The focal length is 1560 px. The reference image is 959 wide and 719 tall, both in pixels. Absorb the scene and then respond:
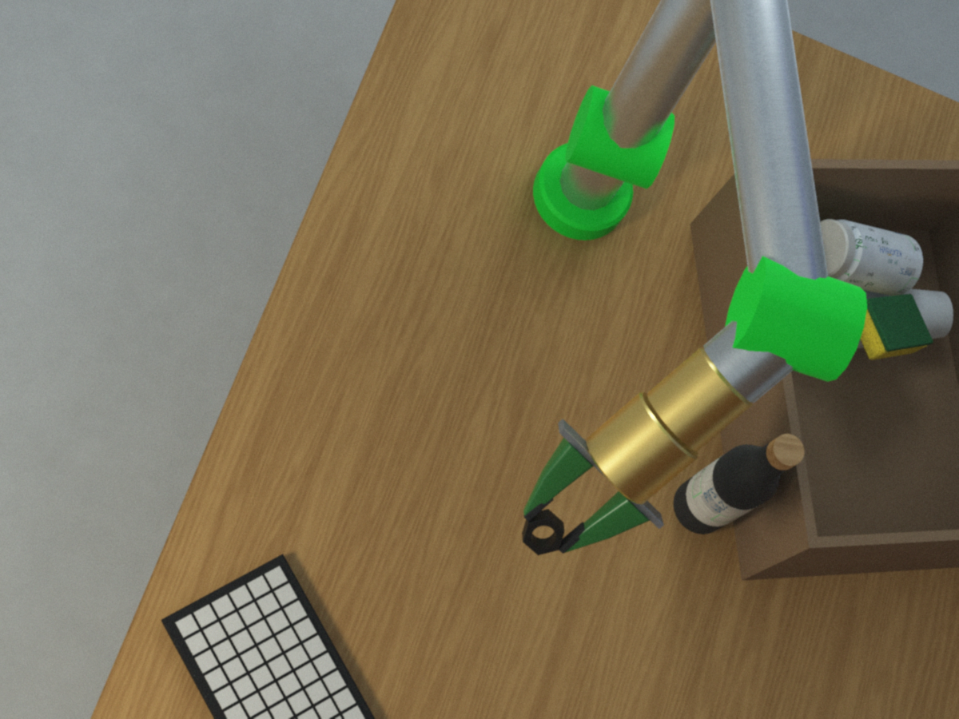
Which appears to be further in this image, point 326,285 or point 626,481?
point 326,285

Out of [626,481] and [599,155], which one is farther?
[599,155]

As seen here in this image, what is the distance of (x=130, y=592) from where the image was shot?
2090 millimetres

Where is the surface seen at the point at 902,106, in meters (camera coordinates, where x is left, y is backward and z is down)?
(-0.501, -1.851, -0.300)

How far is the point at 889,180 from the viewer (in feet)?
5.396

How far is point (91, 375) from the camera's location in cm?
216.9

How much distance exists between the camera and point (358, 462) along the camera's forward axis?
61.79 inches

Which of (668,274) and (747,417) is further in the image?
(668,274)

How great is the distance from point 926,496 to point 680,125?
1.621 ft

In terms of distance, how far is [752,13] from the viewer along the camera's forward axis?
126.9 centimetres

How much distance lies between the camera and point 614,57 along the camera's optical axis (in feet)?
5.855

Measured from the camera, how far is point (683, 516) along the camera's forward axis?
1610 millimetres

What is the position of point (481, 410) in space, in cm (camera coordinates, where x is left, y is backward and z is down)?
(-0.2, -161.6, 5.2)

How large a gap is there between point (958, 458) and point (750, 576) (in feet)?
0.980

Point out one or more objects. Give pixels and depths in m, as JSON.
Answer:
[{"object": "nut", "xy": [547, 542], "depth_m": 1.336}, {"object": "jar", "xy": [871, 256], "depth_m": 1.600}]

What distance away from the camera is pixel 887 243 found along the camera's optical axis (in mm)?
1618

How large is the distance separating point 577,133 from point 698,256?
0.778 feet

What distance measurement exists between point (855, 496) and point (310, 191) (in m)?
1.007
